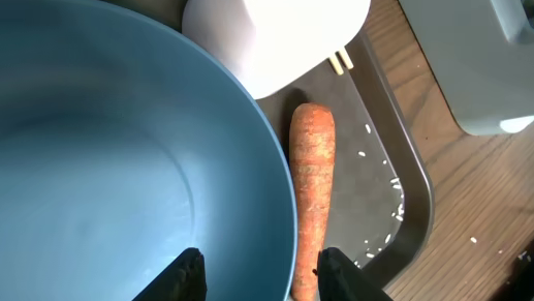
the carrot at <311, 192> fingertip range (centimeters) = 10.3
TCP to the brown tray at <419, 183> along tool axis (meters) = 0.130
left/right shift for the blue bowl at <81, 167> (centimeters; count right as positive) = -9.0
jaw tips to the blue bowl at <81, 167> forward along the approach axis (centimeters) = 7.8
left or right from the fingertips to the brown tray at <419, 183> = right
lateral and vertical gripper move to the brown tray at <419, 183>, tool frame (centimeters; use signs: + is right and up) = 11.4, -5.5
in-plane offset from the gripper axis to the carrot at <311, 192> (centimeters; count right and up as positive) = 3.1, -3.7
